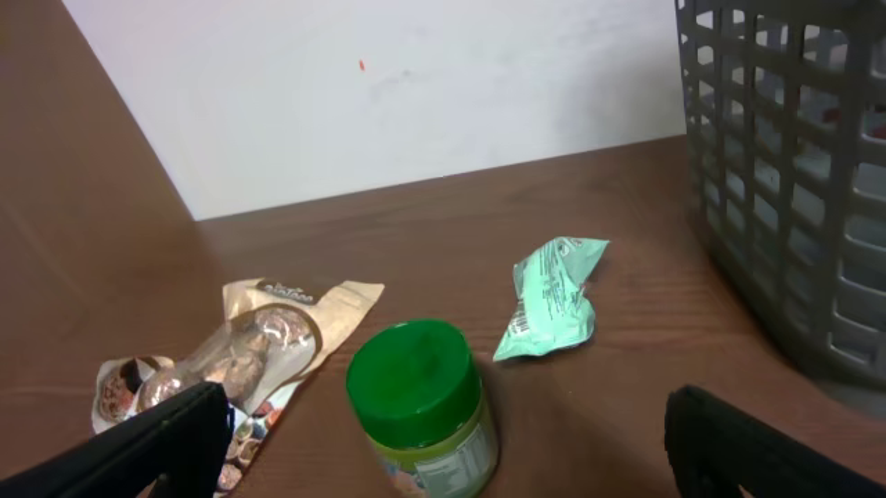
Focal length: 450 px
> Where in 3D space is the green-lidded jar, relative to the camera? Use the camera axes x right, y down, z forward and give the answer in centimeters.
(-1.3, 6.8, 21.3)
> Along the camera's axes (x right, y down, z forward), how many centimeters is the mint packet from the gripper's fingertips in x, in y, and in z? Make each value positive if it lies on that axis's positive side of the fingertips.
(7.0, 1.2, 19.8)
